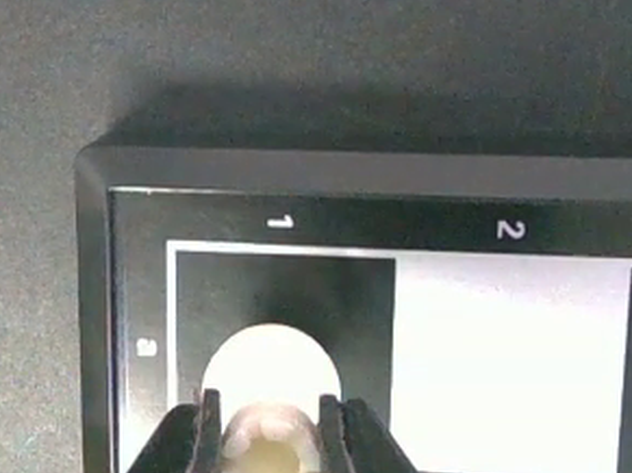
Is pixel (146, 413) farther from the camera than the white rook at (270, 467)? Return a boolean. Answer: True
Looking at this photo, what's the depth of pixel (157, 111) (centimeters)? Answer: Its depth is about 13.3 cm.
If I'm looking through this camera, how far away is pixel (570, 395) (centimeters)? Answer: It's about 12.4 cm away.
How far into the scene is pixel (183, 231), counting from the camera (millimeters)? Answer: Approximately 122 mm.
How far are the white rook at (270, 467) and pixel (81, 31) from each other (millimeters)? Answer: 77 mm
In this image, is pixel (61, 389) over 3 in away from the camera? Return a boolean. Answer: True
